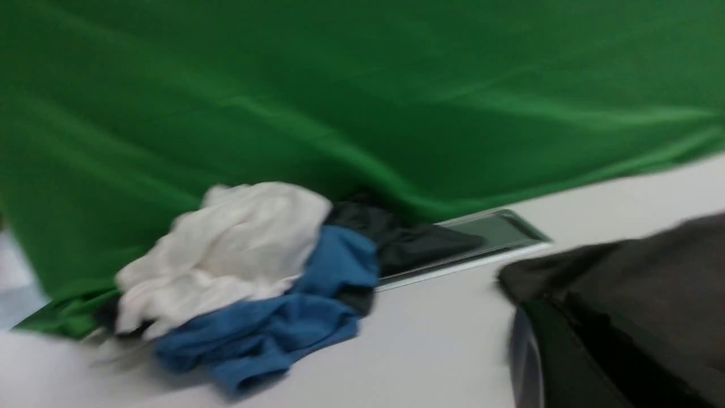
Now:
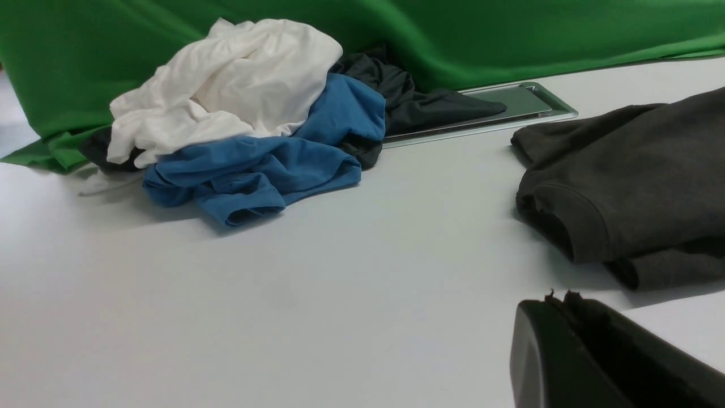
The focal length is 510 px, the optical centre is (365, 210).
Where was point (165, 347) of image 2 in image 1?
out of view
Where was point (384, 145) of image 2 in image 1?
[377, 288]
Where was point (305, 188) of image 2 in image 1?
[307, 344]
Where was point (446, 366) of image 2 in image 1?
out of view
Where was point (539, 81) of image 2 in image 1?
[513, 208]
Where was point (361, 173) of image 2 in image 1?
[359, 322]
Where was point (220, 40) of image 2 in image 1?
[217, 208]
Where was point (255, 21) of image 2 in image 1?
[247, 185]
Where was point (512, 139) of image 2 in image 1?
[495, 276]
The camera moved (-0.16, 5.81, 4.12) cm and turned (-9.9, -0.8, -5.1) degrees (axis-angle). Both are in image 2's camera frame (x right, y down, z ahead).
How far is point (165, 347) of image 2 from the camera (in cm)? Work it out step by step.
In image 1: out of view, so can't triangulate
Depth by eye ≈ 32.9 cm
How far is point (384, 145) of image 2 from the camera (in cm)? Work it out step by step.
In image 1: (377, 288)
Lens distortion: small
Corrected for the turn = (377, 288) rotated by (9.9, 0.8, 5.1) degrees = (381, 200)
Disparity in y = 200 - 145 = 55 px
Pixels from centre = 200 - 210 = -10 px
Depth = (focal length · move down - pixels from centre · move ahead) / disparity = (510 · 5.81 - (-10) · 4.12) / 55 = (2963.1 - (-41.2)) / 55 = 3004.3 / 55 = 54.6 cm
